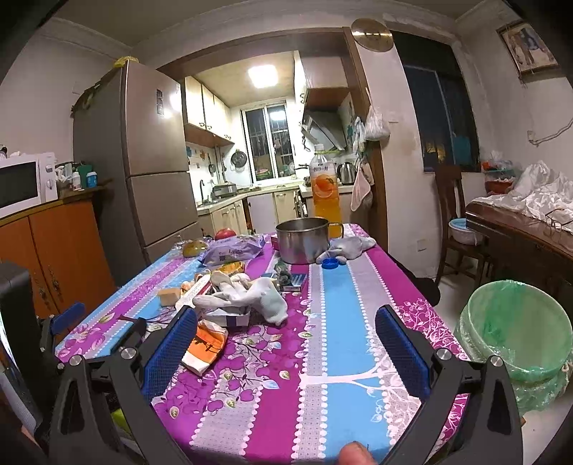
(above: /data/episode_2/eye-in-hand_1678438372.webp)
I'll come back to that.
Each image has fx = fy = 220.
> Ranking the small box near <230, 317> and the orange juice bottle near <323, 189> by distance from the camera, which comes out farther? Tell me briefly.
The orange juice bottle sits farther back.
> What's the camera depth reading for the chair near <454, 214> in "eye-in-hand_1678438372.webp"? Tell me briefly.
It's roughly 134.4 cm from the lens.
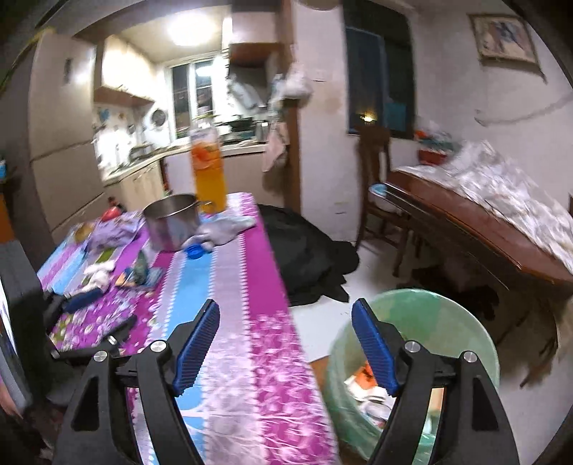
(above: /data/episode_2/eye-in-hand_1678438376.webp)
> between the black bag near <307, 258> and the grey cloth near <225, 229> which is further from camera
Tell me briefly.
The farther one is the black bag.
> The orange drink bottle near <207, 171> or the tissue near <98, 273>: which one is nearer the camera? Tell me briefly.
The tissue is closer to the camera.
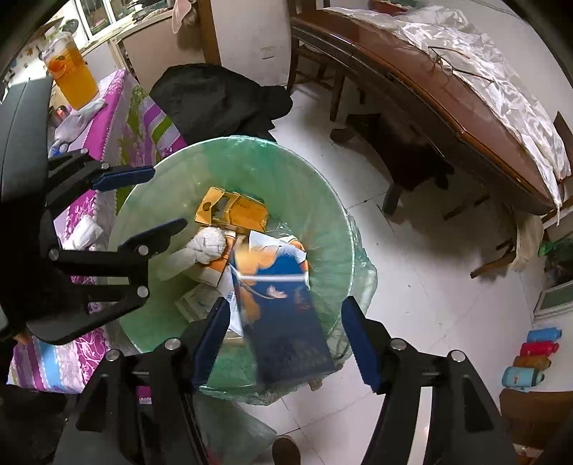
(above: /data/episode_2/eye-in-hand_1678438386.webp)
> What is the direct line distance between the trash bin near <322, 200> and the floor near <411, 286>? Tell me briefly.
Straight line: 89.7 cm.
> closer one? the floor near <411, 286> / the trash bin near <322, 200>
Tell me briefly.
The trash bin is in front.
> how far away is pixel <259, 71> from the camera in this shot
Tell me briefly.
Its depth is about 117.0 cm.
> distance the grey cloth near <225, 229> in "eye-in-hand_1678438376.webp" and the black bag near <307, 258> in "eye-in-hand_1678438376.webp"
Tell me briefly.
Roughly 96.7 cm.
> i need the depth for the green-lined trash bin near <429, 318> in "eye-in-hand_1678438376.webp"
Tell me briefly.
About 30.5 cm.
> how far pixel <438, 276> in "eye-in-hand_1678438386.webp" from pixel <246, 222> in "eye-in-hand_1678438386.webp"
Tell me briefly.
They're about 102.2 cm apart.
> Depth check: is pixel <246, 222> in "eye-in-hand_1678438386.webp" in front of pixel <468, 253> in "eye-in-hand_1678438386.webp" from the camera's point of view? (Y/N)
Y
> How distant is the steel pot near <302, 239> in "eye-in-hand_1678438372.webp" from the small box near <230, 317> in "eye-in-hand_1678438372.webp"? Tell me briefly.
Roughly 27.6 cm.
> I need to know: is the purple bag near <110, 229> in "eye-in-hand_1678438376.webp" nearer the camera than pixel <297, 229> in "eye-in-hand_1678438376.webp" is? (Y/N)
Y
